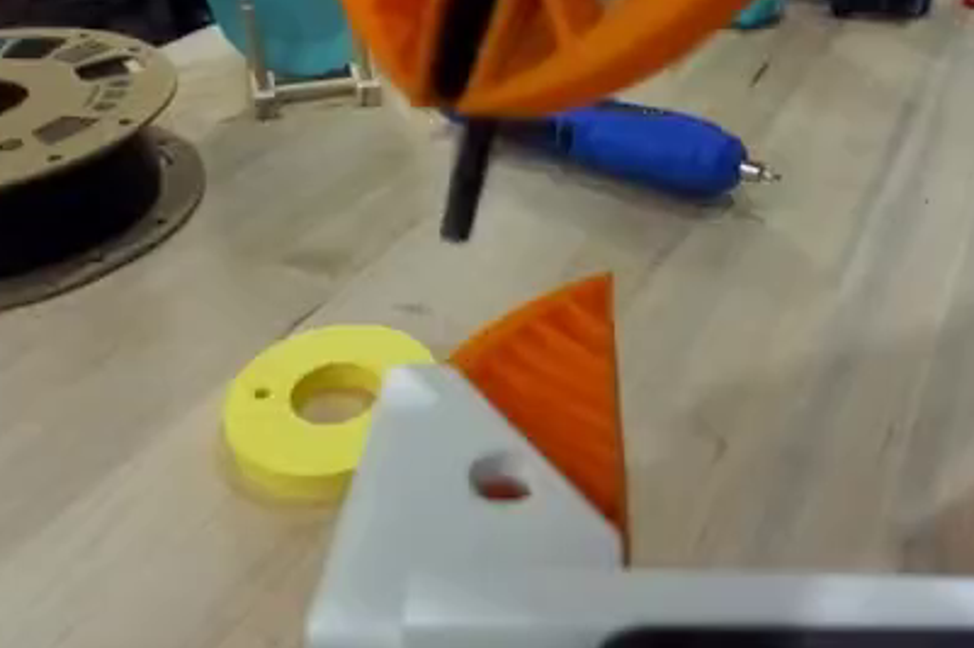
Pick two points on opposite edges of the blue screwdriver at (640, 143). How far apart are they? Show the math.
Real size ≈ 4.5 cm
Edges: (631, 181), (649, 108)
Apparent size = √((649 - 631)² + (181 - 108)²) = 75 px
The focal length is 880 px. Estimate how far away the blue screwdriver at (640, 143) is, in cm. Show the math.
Distance = focal length × real size / apparent size = 880 × 4.5 / 75 = 52.8 cm
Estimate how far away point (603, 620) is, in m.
0.103
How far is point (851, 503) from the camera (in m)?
0.354
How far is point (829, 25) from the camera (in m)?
0.771
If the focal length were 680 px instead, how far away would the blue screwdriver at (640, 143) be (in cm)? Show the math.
Distance = focal length × real size / apparent size = 680 × 4.5 / 75 = 40.8 cm
